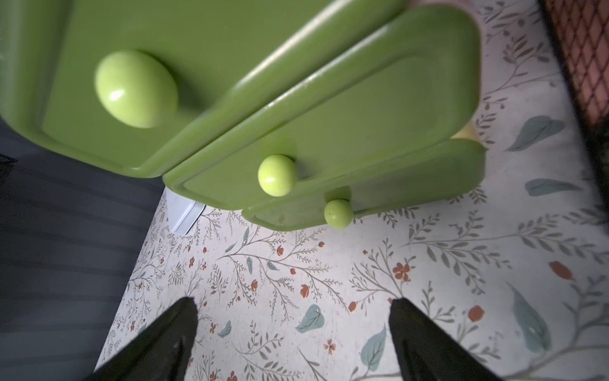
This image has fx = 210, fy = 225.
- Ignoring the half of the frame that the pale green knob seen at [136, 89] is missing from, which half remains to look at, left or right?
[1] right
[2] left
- [2]
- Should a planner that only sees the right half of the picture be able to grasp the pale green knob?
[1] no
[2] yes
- [1]
